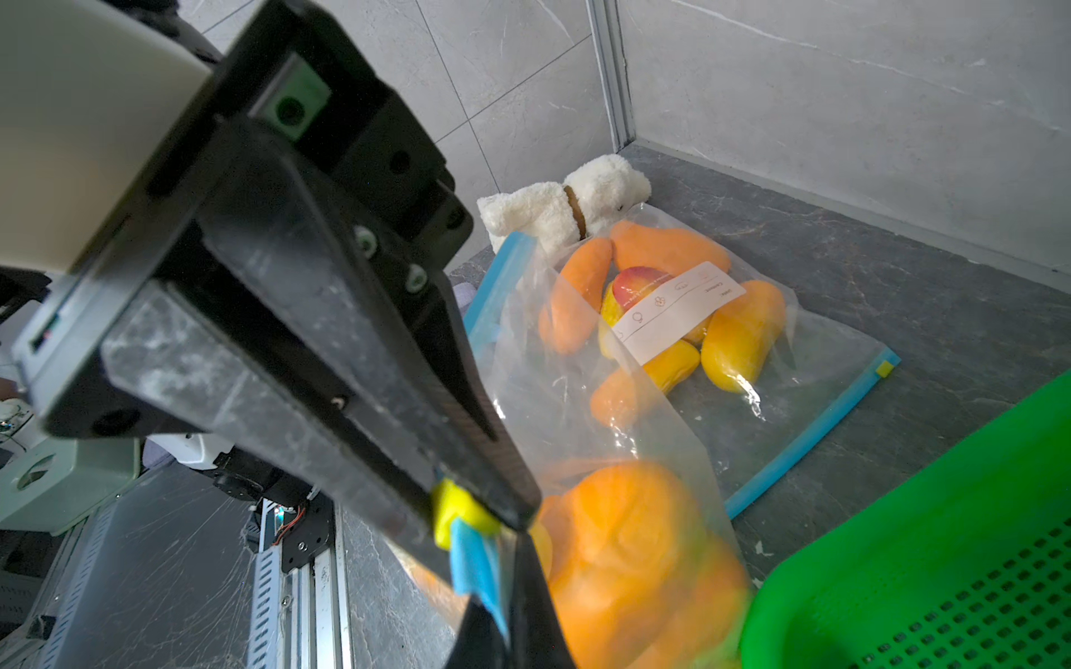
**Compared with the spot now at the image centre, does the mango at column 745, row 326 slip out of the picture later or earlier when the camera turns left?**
earlier

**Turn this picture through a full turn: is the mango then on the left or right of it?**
right

